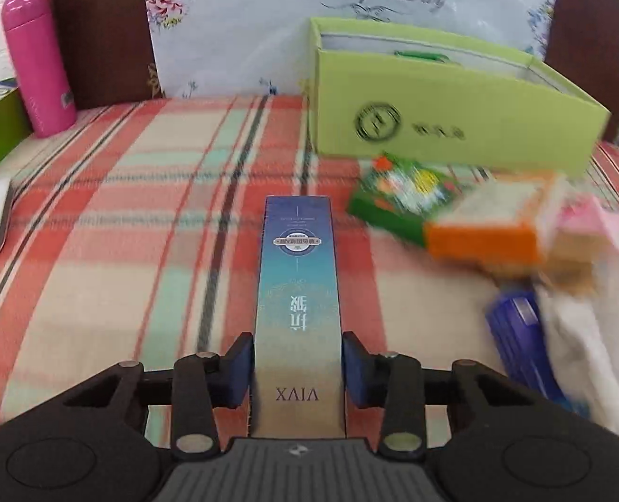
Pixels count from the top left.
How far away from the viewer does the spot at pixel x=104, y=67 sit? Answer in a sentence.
The spot at pixel x=104, y=67 has a depth from the camera of 0.34 m.
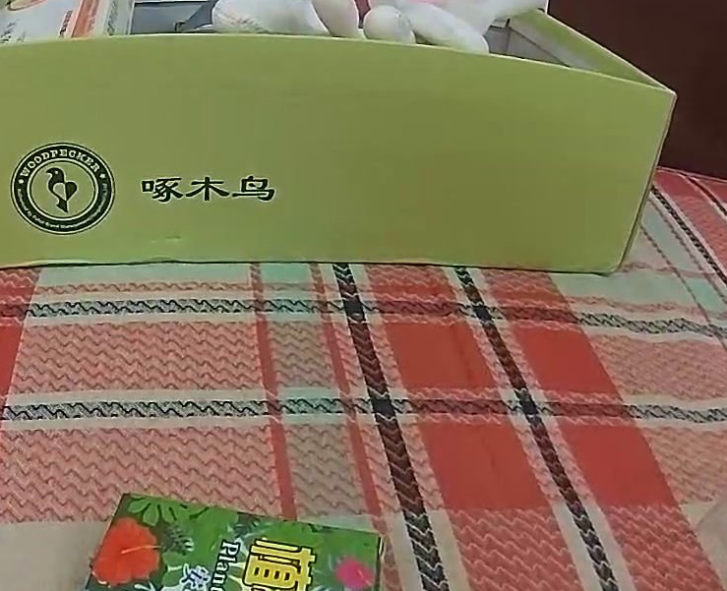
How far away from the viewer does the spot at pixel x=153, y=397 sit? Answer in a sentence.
The spot at pixel x=153, y=397 has a depth from the camera of 0.21 m.
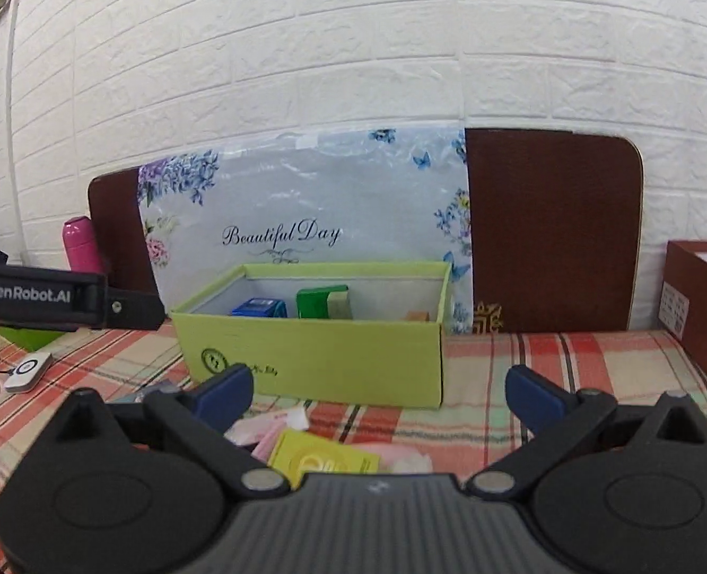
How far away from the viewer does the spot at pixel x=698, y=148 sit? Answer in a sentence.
The spot at pixel x=698, y=148 has a depth from the camera of 0.33 m.
